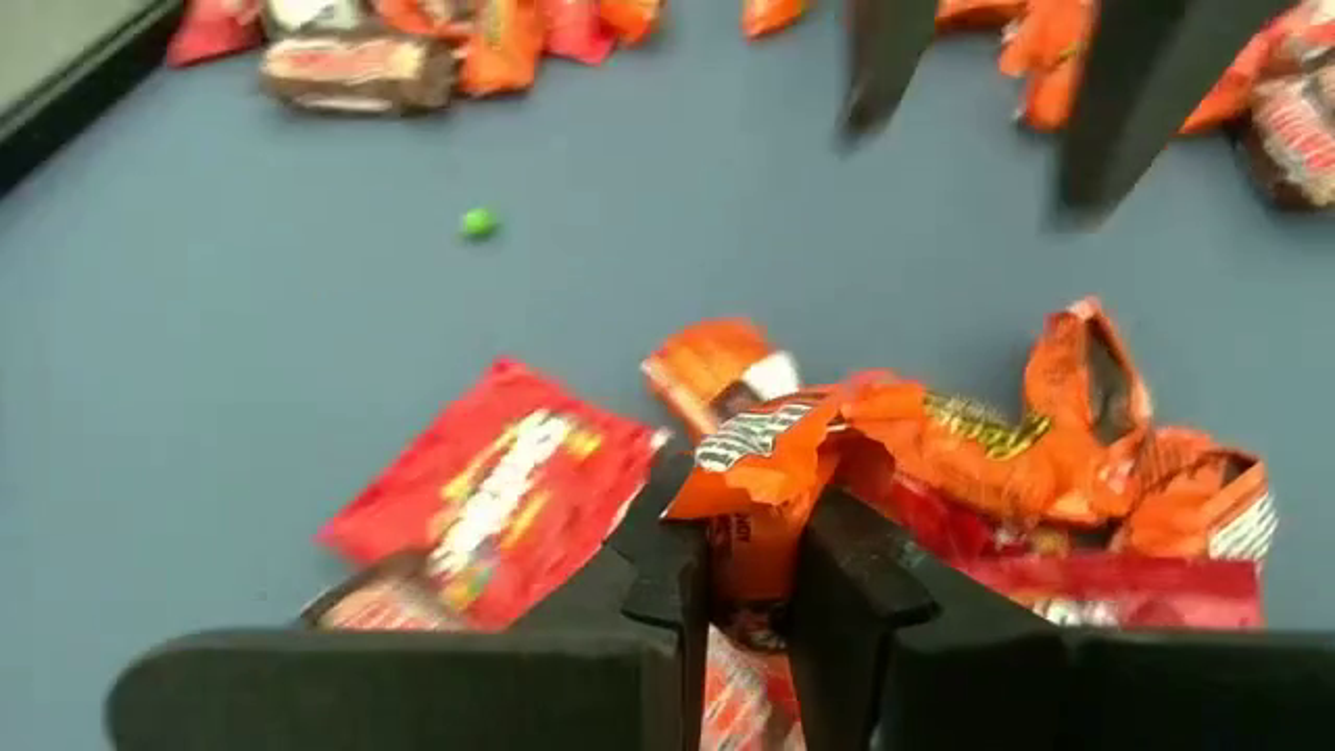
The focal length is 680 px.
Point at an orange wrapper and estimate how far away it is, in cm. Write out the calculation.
Pixel: (762, 472)
Edge pixels: (686, 485), (805, 521)
Size in pixels = √((805 − 686)² + (521 − 485)²) = 124 px
Physical size ≈ 1.5 cm
Distance = focal length × physical size / size in pixels = 680 × 1.5 / 124 = 8.2 cm
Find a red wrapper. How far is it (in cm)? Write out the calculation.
Pixel: (230, 32)
Edge pixels: (176, 33), (261, 33)
Size in pixels = 261 − 176 = 85 px
Physical size ≈ 4.6 cm
Distance = focal length × physical size / size in pixels = 680 × 4.6 / 85 = 36.8 cm
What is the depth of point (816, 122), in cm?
32.3
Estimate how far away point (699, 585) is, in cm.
7.7
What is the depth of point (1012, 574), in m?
0.171
